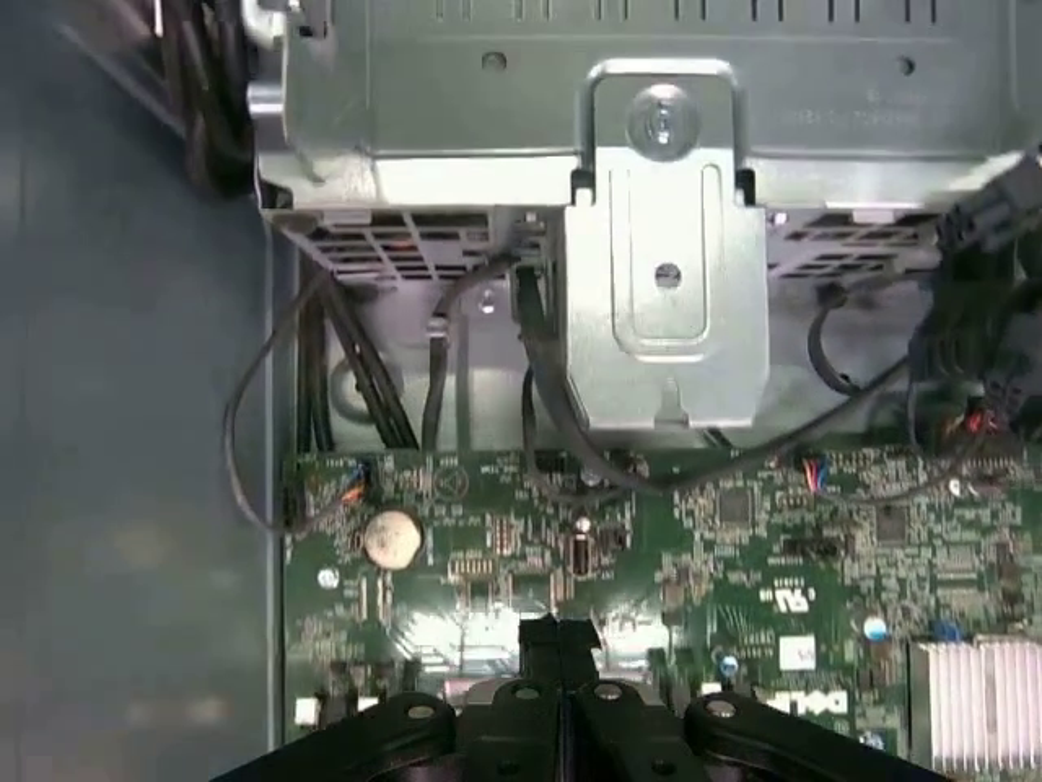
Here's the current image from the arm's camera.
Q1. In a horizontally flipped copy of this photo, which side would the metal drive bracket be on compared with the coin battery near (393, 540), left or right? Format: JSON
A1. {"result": "left"}

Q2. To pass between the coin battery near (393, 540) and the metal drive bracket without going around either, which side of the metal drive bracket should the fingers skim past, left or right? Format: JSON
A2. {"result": "left"}

